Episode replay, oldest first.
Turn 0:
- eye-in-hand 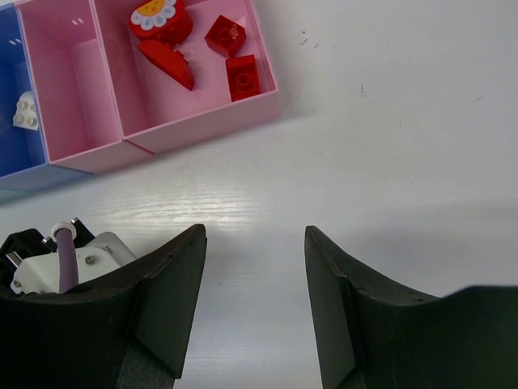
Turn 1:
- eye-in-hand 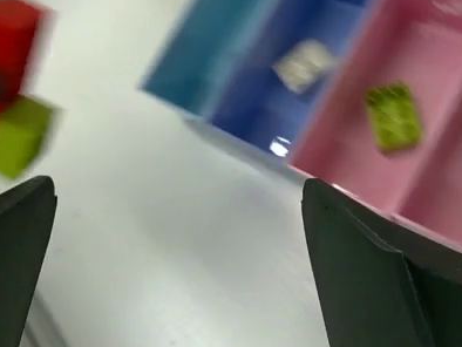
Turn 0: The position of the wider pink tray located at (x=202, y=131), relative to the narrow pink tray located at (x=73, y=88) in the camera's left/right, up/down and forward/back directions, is 154 mm to the right, 55 mm down and 35 mm back.
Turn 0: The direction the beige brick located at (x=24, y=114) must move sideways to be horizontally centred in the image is right.
